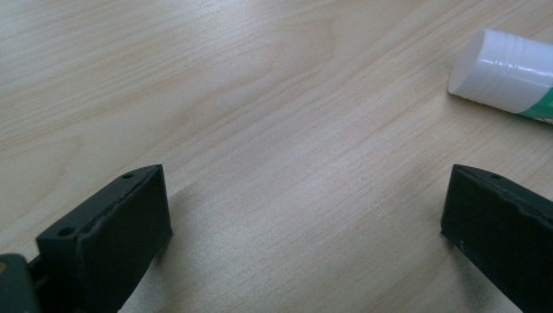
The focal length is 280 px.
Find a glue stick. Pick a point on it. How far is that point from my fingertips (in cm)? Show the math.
Where the fingertips would meet: at (302, 172), depth ≈ 11.2 cm
Glue stick: at (506, 74), depth ≈ 10.1 cm
Ahead = object depth - fingertip depth = 10.1 - 11.2 = -1.1 cm
Right of the fingertips ≈ 7.3 cm
Down from the fingertips ≈ -3.6 cm
Distance = √(ahead² + right² + down²) = √((-1.1)² + 7.3² + (-3.6)²) = 8.2 cm
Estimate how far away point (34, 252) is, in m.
0.09
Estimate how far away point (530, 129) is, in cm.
11.4
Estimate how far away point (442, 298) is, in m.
0.09
